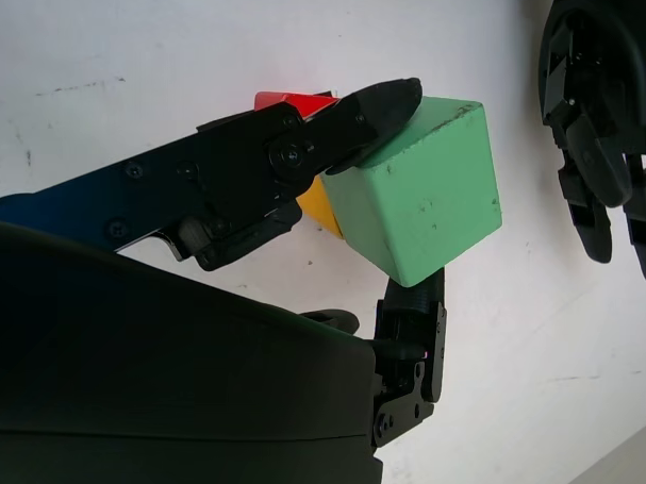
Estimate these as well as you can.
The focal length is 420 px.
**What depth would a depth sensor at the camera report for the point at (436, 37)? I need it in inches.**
Approximately 10.8 inches

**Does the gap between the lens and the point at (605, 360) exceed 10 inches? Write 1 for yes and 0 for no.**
1

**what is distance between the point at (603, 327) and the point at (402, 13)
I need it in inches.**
Approximately 17.3 inches

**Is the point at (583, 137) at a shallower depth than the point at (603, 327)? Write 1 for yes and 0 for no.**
1

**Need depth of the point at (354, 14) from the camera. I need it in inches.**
Approximately 9.8 inches

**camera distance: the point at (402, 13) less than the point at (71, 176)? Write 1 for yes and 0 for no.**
0

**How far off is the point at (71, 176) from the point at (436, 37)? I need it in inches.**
Approximately 9.3 inches

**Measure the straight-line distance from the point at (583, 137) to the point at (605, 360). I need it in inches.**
Approximately 16.5 inches

